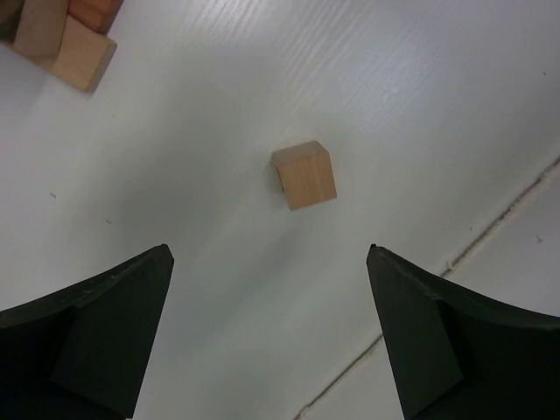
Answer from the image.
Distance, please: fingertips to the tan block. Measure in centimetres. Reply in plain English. The tan block sits 13.4 cm from the gripper's fingertips.
